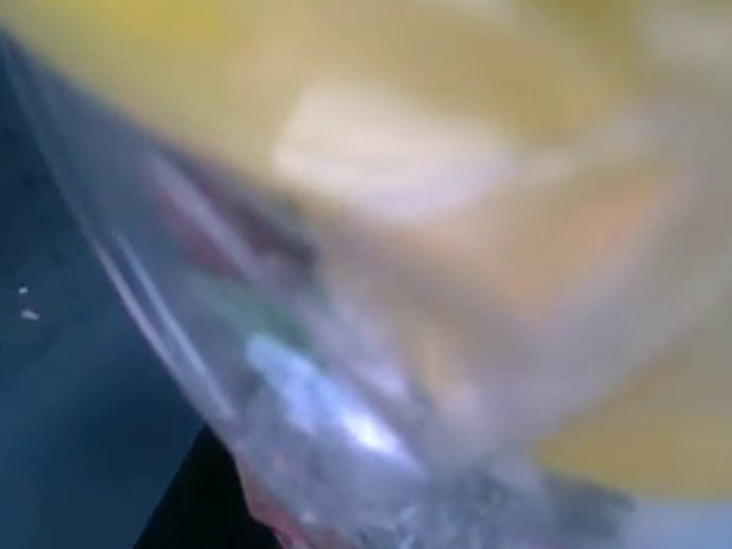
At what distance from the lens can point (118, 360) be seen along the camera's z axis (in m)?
0.397

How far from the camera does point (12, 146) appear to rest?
0.356 metres

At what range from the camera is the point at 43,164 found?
0.372 metres

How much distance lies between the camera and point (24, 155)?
36.2 centimetres
